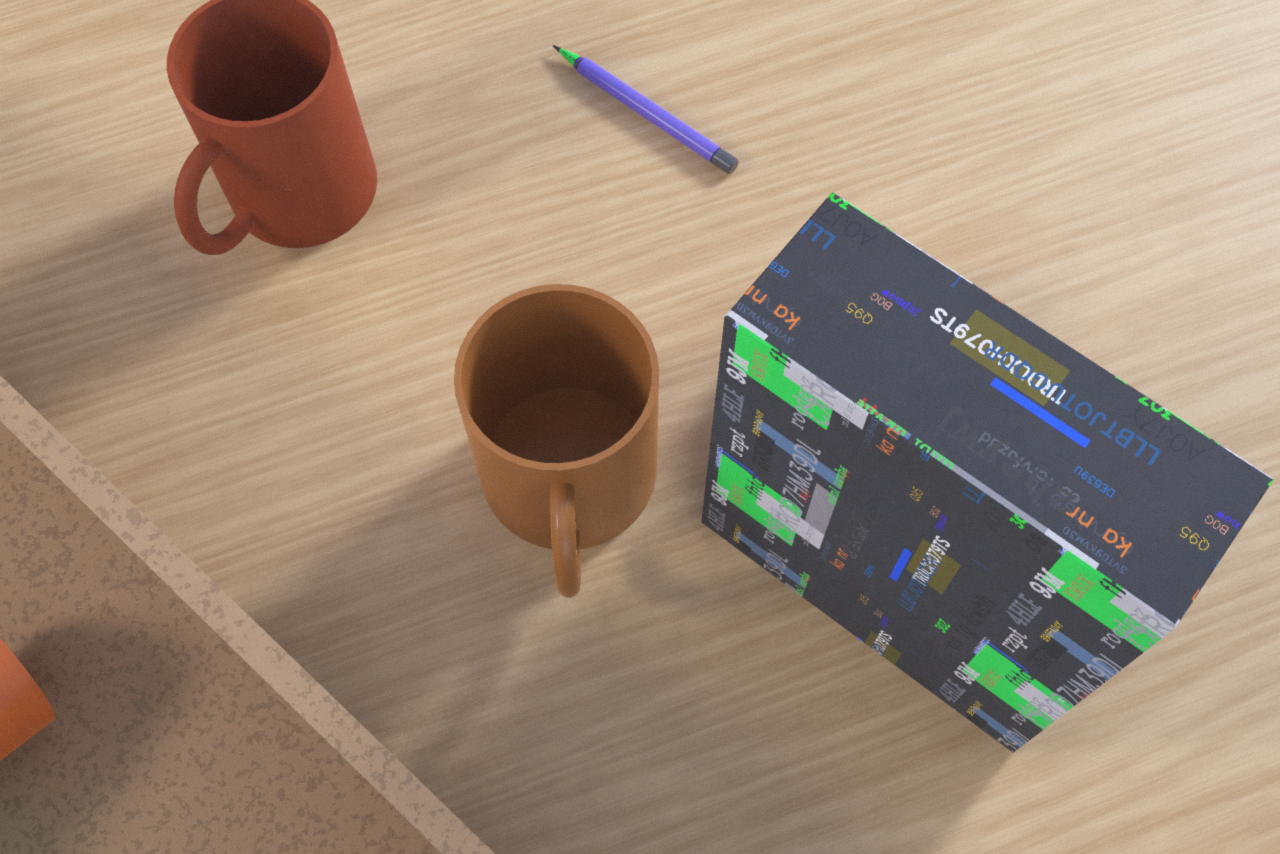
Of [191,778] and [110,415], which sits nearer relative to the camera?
[191,778]

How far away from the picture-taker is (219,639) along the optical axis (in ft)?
2.115

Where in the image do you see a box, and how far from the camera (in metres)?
[957, 477], 0.455 metres

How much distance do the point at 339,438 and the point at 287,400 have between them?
0.033 metres

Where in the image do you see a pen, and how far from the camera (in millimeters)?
[651,111], 748 millimeters

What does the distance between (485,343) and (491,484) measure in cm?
6.1

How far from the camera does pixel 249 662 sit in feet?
1.711

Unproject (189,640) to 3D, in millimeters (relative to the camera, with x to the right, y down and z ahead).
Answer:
(-201, 95, 645)

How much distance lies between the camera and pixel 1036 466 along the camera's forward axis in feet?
1.495

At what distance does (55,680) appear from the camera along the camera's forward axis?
638 mm

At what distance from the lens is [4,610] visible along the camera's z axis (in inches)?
25.59

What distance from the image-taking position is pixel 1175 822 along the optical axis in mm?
616

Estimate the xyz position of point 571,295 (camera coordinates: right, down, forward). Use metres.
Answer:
(-0.029, -0.055, 0.605)

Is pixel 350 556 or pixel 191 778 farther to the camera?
pixel 350 556

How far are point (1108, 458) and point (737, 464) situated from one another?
163 millimetres

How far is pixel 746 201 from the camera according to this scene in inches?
29.00

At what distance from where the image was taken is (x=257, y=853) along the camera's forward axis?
0.609 m

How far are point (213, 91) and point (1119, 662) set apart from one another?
48.6cm

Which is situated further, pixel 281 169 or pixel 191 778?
pixel 281 169
